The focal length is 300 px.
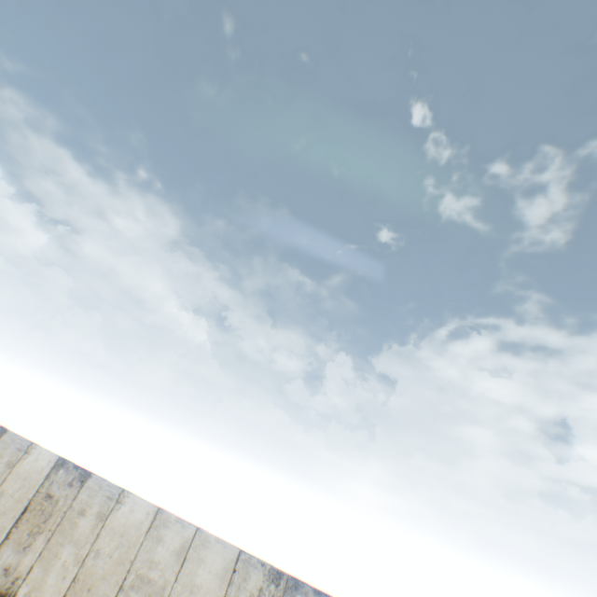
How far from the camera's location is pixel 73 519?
790 cm

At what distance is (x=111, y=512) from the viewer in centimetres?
787

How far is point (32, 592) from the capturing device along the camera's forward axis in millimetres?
7133

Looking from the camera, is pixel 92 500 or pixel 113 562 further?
pixel 92 500

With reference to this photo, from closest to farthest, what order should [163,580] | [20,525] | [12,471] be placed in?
[163,580], [20,525], [12,471]

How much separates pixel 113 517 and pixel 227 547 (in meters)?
3.22

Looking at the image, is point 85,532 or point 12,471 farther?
point 12,471

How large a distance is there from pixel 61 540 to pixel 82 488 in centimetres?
114

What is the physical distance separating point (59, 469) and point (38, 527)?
134 centimetres

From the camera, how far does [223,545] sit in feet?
23.5

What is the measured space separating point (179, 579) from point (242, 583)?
149cm

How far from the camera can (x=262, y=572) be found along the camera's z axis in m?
6.78

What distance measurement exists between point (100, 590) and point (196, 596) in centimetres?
237

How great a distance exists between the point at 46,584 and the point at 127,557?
199 centimetres

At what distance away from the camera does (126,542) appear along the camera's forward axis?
24.4ft

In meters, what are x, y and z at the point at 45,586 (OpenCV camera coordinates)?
(-6.08, 6.91, 7.17)

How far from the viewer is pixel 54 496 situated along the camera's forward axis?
326 inches

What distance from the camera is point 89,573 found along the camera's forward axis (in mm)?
7199

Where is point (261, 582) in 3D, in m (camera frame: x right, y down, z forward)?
(-0.82, 6.36, 6.68)

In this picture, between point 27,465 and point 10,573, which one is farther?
point 27,465

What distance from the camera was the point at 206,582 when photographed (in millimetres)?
6809

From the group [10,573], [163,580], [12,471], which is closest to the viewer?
[163,580]

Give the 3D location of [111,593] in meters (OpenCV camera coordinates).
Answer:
(-4.34, 6.85, 6.93)
